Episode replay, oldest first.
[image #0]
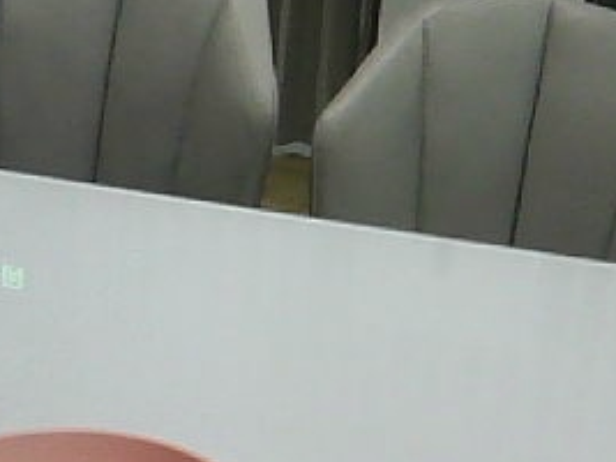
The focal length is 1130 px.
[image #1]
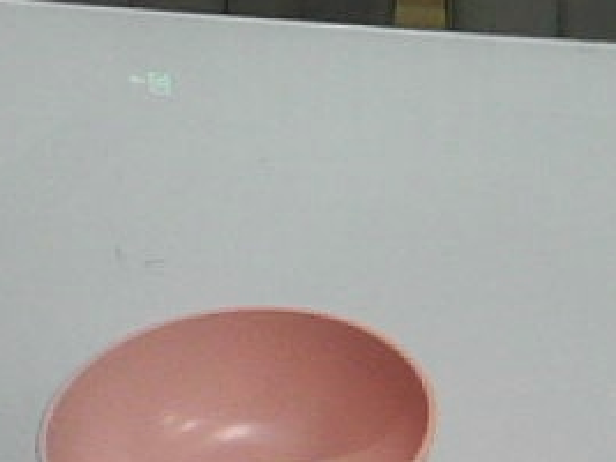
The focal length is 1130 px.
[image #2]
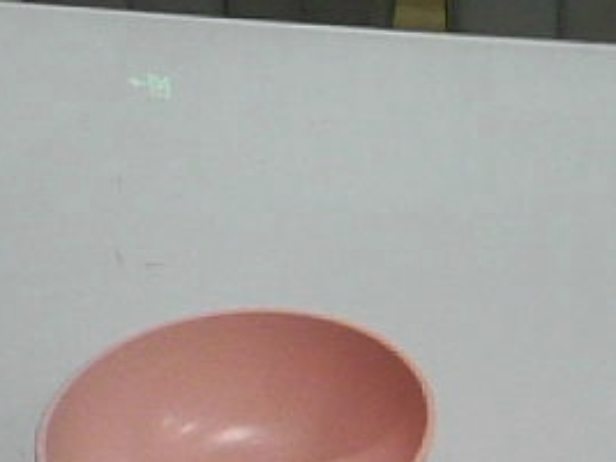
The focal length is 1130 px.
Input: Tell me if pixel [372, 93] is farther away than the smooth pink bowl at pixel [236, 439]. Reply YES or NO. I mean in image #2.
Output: YES
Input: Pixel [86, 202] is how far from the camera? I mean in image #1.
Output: I'd say 66.1 cm.
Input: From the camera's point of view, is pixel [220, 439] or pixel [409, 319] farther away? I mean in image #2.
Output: I think pixel [409, 319].
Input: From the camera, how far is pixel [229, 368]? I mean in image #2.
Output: 44.1 cm.
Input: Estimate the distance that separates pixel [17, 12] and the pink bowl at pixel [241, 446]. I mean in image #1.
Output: Around 62.4 cm, point to point.
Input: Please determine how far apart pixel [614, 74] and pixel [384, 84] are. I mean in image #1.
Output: Around 16.6 cm, point to point.
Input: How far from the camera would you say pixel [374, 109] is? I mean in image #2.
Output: Approximately 77.0 cm.
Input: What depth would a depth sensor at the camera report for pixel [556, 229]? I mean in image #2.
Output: Approximately 61.5 cm.
